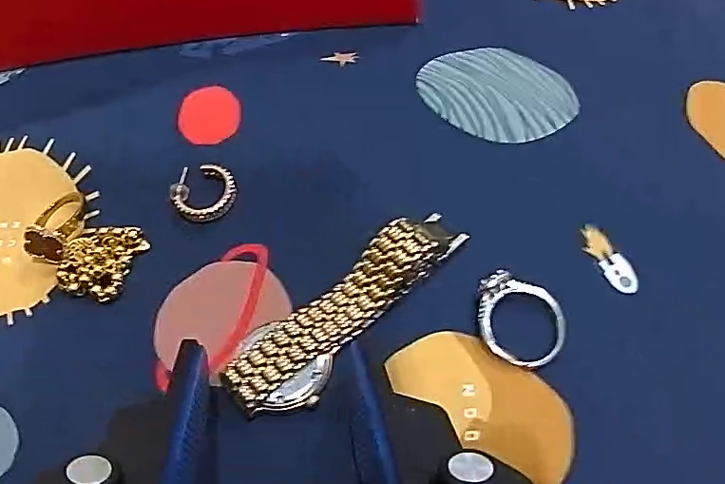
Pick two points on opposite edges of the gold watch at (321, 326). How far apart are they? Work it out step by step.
True size ≈ 6.1 cm
Endpoints: (245, 408), (418, 222)
Size in the image = √((418 - 245)² + (408 - 222)²) = 254 px
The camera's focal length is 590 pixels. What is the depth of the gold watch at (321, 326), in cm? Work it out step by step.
Distance from the camera = focal length × true size / size in the image = 590 × 6.1 / 254 = 14.2 cm
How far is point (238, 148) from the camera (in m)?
0.17
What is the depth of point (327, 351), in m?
0.13
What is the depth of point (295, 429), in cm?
12.3
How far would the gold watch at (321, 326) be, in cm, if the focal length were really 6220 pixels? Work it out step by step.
Distance from the camera = focal length × true size / size in the image = 6220 × 6.1 / 254 = 149.4 cm
